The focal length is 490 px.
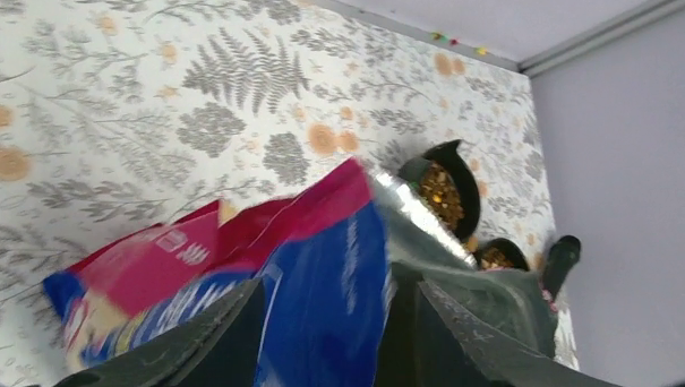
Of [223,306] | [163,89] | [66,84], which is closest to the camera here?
[223,306]

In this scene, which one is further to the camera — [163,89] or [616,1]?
[616,1]

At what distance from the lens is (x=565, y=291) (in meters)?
0.863

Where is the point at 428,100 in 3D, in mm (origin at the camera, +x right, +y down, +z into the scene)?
(128, -137, 733)

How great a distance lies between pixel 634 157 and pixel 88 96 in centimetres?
80.0

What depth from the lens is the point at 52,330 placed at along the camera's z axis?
0.373 m

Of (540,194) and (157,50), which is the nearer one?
(157,50)

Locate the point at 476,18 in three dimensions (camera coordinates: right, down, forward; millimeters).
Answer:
(209, -271, 777)

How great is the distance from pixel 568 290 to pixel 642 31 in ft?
1.489

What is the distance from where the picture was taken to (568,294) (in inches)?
34.45

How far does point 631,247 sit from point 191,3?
0.755 metres

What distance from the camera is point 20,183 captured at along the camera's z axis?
0.388 m

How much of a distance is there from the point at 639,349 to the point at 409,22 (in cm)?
64.8

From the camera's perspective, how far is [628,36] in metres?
0.822

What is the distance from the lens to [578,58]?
34.93 inches

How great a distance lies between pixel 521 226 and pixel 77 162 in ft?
2.164

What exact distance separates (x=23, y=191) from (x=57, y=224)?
0.035 metres

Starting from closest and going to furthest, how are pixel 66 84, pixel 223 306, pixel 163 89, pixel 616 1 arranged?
pixel 223 306 < pixel 66 84 < pixel 163 89 < pixel 616 1

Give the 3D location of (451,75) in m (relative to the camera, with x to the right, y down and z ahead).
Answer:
(0.172, -0.185, 0.783)

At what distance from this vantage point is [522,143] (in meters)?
0.870

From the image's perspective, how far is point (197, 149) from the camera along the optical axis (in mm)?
488

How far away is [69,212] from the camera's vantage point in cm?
40.4

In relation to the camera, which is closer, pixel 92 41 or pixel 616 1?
pixel 92 41
